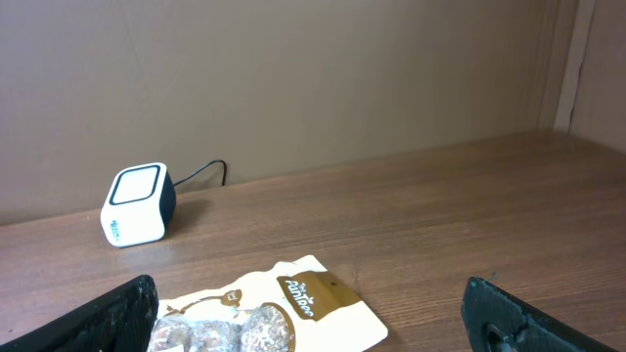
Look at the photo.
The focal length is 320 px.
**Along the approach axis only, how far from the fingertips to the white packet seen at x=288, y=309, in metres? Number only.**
0.142

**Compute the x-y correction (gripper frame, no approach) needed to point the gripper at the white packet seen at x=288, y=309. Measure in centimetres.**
left 2.1, down 16.3

